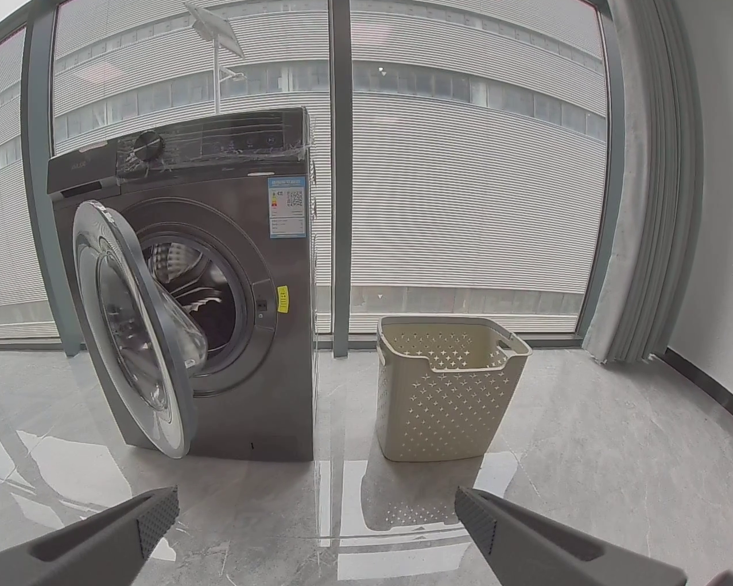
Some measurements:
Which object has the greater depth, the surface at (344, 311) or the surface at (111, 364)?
the surface at (344, 311)
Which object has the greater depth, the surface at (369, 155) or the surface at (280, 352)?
the surface at (369, 155)
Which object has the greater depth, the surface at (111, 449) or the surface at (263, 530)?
the surface at (111, 449)
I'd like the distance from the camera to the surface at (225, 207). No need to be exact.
approximately 502 millimetres
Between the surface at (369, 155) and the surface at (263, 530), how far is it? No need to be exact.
approximately 1287 millimetres
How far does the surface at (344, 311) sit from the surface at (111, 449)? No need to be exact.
approximately 1018 millimetres
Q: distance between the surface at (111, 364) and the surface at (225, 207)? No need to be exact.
approximately 441 millimetres
